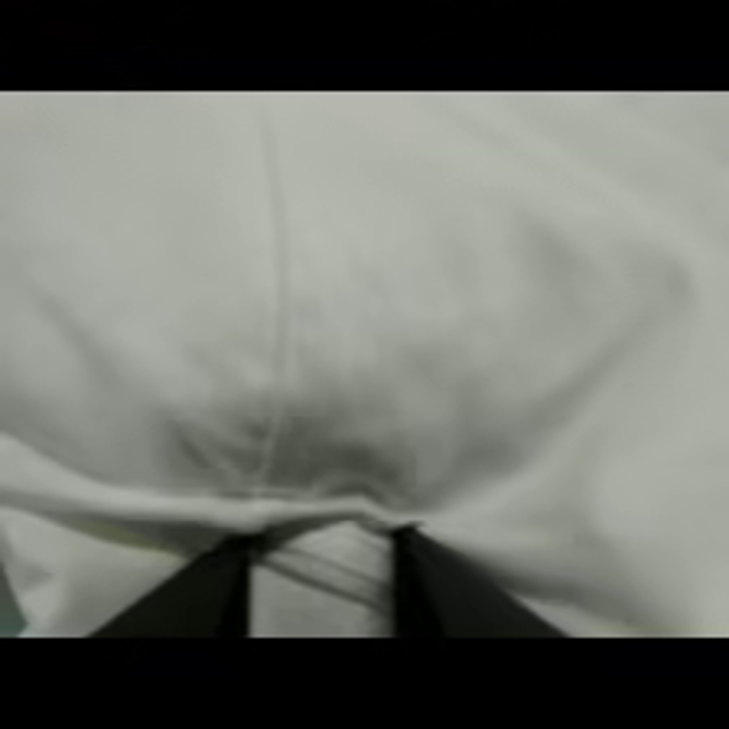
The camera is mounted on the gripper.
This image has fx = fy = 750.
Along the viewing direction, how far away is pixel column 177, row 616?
13.6 centimeters

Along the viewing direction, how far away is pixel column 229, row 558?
17.4 centimeters

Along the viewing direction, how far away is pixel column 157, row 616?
13.6 centimeters

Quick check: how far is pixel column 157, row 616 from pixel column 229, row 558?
3.8 centimeters

